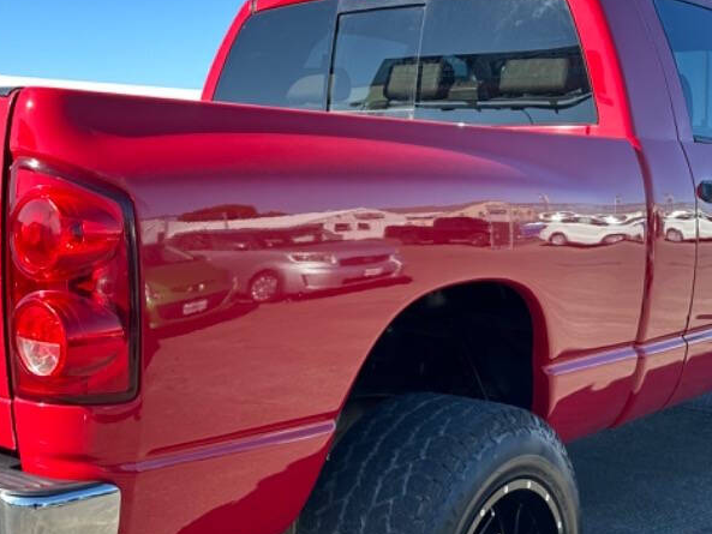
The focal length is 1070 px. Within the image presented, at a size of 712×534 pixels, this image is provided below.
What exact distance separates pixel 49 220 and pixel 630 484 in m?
3.49

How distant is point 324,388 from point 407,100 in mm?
1659

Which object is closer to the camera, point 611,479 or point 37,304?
point 37,304

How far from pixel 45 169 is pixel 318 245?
564 mm

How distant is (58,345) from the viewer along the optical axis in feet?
5.85

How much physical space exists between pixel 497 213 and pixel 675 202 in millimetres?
941

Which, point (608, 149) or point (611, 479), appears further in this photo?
point (611, 479)

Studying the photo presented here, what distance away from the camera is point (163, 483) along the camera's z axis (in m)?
1.90

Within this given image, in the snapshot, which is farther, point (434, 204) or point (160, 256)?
point (434, 204)

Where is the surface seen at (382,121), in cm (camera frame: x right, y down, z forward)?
(6, -32, 238)

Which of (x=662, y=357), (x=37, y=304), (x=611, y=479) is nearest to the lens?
(x=37, y=304)

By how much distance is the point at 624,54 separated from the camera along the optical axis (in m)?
3.29

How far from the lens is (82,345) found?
178cm

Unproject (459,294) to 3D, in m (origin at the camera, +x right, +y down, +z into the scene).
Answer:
(0.26, 0.07, 2.80)

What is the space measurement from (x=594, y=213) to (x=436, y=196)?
688 millimetres

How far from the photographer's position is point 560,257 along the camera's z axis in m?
2.82

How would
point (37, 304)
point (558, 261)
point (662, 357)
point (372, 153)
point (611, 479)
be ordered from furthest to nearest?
point (611, 479) → point (662, 357) → point (558, 261) → point (372, 153) → point (37, 304)

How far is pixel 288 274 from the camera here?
80.3 inches

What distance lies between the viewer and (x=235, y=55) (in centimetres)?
423

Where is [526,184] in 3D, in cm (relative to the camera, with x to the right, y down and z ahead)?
(42, -21, 273)

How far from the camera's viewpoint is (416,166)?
241 centimetres

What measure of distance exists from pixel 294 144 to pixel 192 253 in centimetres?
37

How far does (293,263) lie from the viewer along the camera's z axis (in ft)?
6.72
